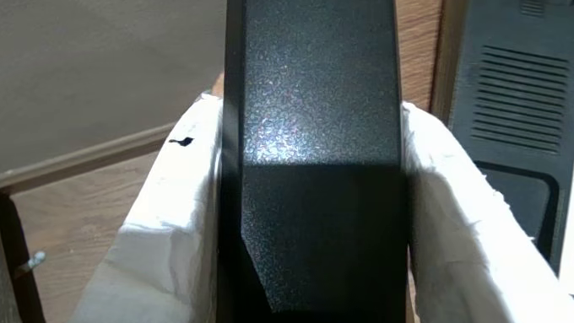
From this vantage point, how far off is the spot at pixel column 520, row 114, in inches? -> 11.3 in
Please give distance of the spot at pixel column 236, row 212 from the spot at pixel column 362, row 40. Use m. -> 0.039 m
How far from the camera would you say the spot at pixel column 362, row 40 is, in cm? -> 10.1 cm
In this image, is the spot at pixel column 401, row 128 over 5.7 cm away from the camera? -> yes
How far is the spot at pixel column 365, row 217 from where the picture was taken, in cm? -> 9.2 cm
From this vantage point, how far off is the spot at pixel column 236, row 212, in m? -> 0.090 m
